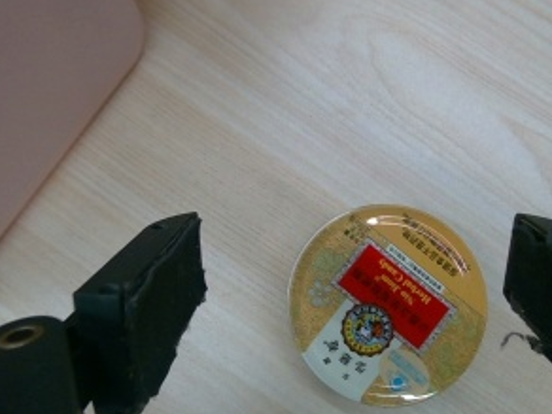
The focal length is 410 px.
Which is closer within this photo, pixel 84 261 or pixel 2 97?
pixel 2 97

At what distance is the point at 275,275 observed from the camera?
167mm

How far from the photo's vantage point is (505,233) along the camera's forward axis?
0.162 metres

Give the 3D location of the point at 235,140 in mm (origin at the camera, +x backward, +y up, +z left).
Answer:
(-175, 28, 16)

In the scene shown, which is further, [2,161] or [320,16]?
[320,16]

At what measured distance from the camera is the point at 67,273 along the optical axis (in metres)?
0.173

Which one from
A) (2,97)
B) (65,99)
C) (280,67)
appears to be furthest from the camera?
(280,67)

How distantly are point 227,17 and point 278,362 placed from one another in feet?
0.481

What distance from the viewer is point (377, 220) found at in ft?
0.471

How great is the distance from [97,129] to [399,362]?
0.151m

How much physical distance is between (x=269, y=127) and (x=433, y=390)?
0.118 metres

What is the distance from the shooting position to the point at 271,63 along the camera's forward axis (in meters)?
0.178

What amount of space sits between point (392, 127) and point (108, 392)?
14.2 centimetres

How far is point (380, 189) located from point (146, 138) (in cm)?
10.0

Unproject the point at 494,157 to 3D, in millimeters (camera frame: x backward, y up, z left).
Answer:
(-166, 21, -93)

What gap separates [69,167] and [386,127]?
13.3 centimetres

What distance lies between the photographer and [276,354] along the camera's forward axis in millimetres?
163

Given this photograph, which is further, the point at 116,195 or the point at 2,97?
the point at 116,195

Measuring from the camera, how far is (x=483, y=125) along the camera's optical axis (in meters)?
0.168

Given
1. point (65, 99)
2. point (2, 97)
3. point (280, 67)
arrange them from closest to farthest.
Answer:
point (2, 97) < point (65, 99) < point (280, 67)

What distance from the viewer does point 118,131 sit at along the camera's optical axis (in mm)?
179

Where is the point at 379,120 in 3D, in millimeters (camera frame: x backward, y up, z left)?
(-171, 37, -44)

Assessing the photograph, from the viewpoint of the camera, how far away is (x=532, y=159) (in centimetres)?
16.4
